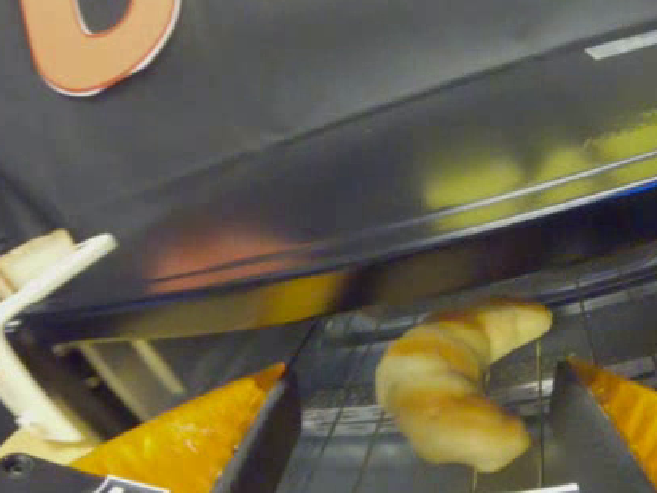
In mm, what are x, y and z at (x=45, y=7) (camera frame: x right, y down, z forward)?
(-400, -335, 539)

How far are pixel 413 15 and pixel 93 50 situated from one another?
396 millimetres

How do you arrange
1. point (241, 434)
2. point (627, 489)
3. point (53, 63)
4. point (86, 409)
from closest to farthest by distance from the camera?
point (627, 489) < point (241, 434) < point (86, 409) < point (53, 63)

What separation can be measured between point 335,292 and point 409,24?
420mm

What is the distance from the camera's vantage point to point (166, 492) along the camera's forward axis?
0.08 metres

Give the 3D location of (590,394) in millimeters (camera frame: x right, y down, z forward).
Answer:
(67, 47, 118)

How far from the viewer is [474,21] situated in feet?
1.39

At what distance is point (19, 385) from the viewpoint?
0.38m

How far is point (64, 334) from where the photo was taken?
0.17 meters

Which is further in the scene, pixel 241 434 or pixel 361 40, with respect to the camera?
pixel 361 40

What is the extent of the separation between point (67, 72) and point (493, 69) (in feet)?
1.71

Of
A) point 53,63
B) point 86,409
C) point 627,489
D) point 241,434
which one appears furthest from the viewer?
point 53,63

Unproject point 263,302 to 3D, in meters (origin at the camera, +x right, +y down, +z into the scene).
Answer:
(-0.016, 0.016, 0.126)

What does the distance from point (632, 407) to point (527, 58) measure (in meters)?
0.42

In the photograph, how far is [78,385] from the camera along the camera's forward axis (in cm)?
17.8

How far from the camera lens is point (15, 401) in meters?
0.39

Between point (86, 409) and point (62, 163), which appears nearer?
point (86, 409)

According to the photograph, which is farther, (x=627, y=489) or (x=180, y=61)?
(x=180, y=61)

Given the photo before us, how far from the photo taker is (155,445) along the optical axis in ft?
0.36

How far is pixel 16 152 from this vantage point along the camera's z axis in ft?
2.07

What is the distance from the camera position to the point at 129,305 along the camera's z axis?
5.72 inches

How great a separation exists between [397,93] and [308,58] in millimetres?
101

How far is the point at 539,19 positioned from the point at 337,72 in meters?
0.21
